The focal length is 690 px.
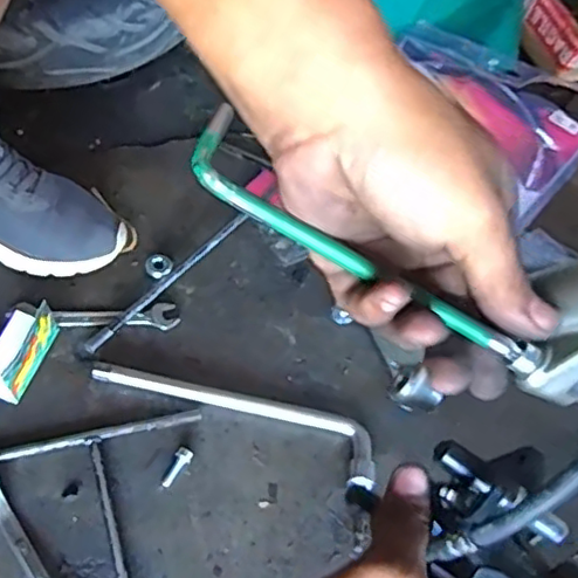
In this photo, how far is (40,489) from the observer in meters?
0.538

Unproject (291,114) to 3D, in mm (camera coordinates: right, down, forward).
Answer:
(-1, -65, 283)

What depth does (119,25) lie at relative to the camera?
2.569 ft

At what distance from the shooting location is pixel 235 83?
293 mm

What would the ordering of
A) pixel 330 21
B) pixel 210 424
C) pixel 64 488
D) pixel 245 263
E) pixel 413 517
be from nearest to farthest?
pixel 330 21 → pixel 413 517 → pixel 64 488 → pixel 210 424 → pixel 245 263

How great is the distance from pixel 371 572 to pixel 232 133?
62.1 centimetres

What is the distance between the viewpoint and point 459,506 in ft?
1.044

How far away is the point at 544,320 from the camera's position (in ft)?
0.974

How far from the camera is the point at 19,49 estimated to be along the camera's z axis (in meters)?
0.741

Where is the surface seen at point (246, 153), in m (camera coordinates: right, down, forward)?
(-0.052, -0.145, 0.798)

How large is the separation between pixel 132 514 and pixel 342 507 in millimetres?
179

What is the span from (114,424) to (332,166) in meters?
0.381

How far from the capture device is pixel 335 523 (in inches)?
22.88

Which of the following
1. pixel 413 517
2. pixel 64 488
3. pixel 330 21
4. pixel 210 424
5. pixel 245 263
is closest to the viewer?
pixel 330 21

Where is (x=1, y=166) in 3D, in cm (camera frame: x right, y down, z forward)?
(-26.5, -11.3, 62.3)

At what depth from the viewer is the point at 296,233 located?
0.978 feet

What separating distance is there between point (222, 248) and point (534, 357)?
1.516 feet

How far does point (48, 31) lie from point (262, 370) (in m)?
0.427

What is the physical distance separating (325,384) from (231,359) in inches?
3.61

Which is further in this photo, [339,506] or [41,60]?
[41,60]

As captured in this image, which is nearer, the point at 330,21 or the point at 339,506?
the point at 330,21

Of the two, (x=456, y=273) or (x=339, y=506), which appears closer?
(x=456, y=273)

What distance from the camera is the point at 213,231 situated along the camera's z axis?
74.1 cm
